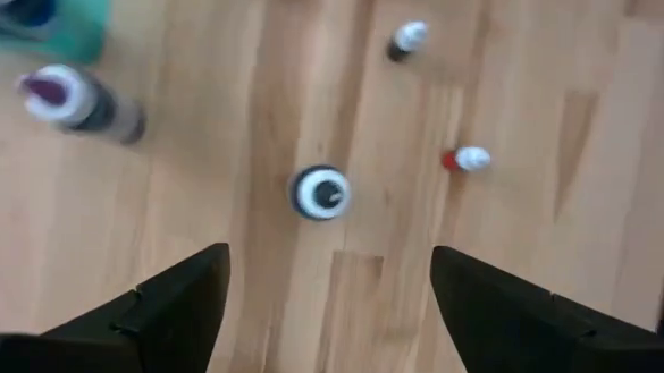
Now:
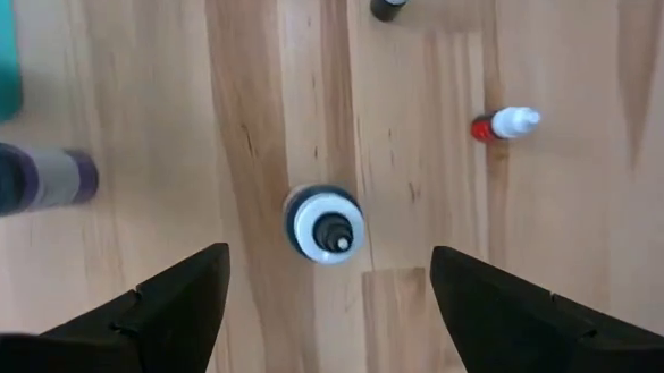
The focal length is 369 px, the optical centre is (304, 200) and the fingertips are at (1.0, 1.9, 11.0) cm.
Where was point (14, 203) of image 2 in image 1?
[99, 126]
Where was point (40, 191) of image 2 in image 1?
[114, 123]
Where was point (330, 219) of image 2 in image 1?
[328, 184]
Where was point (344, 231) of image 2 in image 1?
[337, 196]
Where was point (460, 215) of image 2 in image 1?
[420, 222]
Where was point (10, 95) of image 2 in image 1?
[95, 48]
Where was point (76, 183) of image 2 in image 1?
[133, 125]
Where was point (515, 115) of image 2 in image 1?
[474, 153]
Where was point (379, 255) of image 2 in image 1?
[351, 241]
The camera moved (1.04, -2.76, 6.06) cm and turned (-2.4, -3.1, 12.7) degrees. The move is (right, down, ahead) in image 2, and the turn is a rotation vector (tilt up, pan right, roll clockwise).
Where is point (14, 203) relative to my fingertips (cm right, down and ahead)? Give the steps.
In image 1: (99, 126)
Lens distortion: small
Corrected for the turn = (99, 126) rotated by (2.4, 3.1, -12.7) degrees = (110, 156)
Disparity in x = 110 − 14 = 96 px
Pixels from centre = 110 − 304 = -194 px
Depth = (focal length × move right − pixels from centre × move ahead) / disparity = (369 × 1.04 − (-194) × 6.06) / 96 = (383.76 − (-1175.64)) / 96 = 1559.4 / 96 = 16.2 cm
Right of the camera ≈ -13.0 cm
Down from the camera ≈ 0.1 cm
From the fingertips = (right, down, depth) − fingertips = (-13.0, 0.1, 16.2) − (1.0, 1.9, 11.0) = (-14.0, -1.8, 5.2) cm
Is that point where the fingertips would close? no
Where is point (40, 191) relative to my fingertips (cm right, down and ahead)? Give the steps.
In image 1: (114, 123)
Lens distortion: small
Corrected for the turn = (114, 123) rotated by (2.4, 3.1, -12.7) degrees = (124, 150)
Disparity in x = 124 − 40 = 84 px
Pixels from centre = 124 − 304 = -180 px
Depth = (focal length × move right − pixels from centre × move ahead) / disparity = (369 × 1.04 − (-180) × 6.06) / 84 = (383.76 − (-1090.8)) / 84 = 1474.56 / 84 = 17.6 cm
Right of the camera ≈ -12.8 cm
Down from the camera ≈ -0.4 cm
From the fingertips = (right, down, depth) − fingertips = (-12.8, -0.4, 17.6) − (1.0, 1.9, 11.0) = (-13.8, -2.3, 6.6) cm
Is that point where the fingertips would close? no
